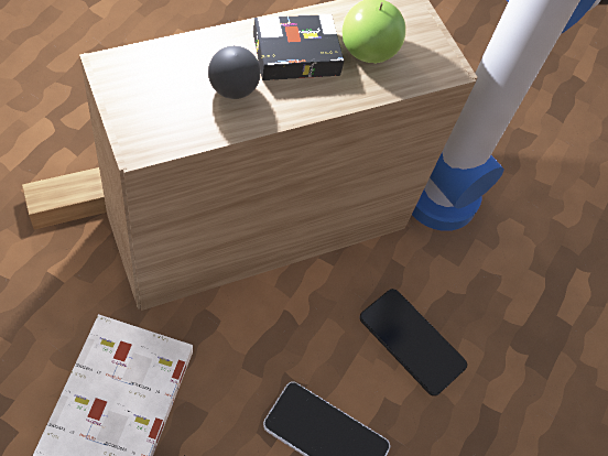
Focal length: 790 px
Do you think the phone @ (x=327, y=436) or the box @ (x=297, y=46) is closer to the camera?
Answer: The box
Work out how far the surface at (x=347, y=245) is from the camera's viewpoint. I need it in cm. A rough figure will do.
Answer: 119 centimeters
How far into the scene is the surface at (x=119, y=349), counting from the camera, in cm? A rough figure will do.
Answer: 104 centimeters
quick q: the surface at (x=132, y=446) under 200 centimeters from the cam? Reply YES or NO.
Answer: YES
Determine the distance from the phone @ (x=327, y=436) to the box @ (x=297, y=46). I need it in cm. A rough figure will do.
Answer: 50 centimeters
How far is the surface at (x=107, y=228) from me, looking through this camera, in cm? A rough figure will do.
Answer: 116 centimeters
Which one is closer to the lens, the surface at (x=399, y=315) or the surface at (x=272, y=4), in this image?
Answer: The surface at (x=399, y=315)
Taking 60 centimeters as the threshold, is the surface at (x=442, y=345) beyond it from the camera? Reply YES or NO.
Answer: YES
